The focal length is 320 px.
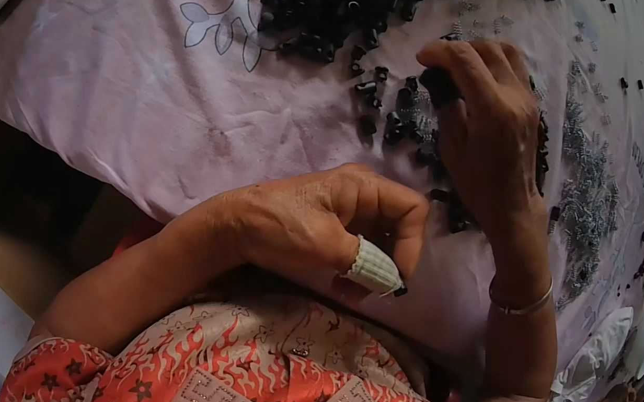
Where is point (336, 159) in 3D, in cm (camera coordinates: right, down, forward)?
(1.1, -3.1, 23.9)

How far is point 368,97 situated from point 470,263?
0.176 metres

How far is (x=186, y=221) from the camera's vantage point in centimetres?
18.8

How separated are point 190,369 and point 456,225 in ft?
0.768

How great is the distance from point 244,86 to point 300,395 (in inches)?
8.29

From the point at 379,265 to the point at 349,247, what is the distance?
2.2cm

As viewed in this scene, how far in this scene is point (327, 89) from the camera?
0.740 ft

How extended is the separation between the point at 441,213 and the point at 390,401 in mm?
155

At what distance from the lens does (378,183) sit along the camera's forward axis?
7.12 inches

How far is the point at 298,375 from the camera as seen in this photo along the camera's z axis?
176mm

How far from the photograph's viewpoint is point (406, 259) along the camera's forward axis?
0.184m

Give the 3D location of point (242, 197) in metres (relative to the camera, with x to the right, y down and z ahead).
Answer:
(-0.046, -0.002, 0.182)

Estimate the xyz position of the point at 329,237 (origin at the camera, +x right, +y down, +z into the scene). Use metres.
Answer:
(0.004, 0.019, 0.167)

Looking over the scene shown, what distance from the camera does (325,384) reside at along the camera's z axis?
18.2 cm

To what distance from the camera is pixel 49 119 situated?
191mm

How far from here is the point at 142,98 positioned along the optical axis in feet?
0.678

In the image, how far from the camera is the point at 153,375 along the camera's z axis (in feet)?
0.444

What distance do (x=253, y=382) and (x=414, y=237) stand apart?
13.1cm
